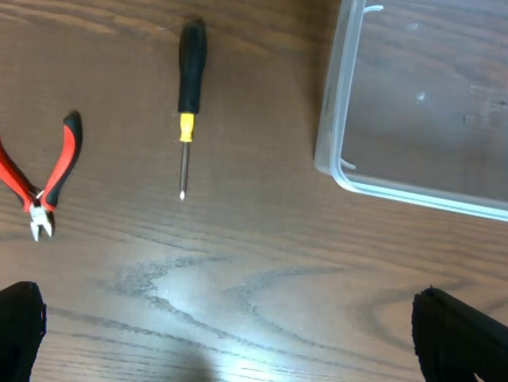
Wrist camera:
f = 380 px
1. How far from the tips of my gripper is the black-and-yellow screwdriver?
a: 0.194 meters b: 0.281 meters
b
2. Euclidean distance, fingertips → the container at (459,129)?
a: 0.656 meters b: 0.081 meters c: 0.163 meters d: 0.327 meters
d
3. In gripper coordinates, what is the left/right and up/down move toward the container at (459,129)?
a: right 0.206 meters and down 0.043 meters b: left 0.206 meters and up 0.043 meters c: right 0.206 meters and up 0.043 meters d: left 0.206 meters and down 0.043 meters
a
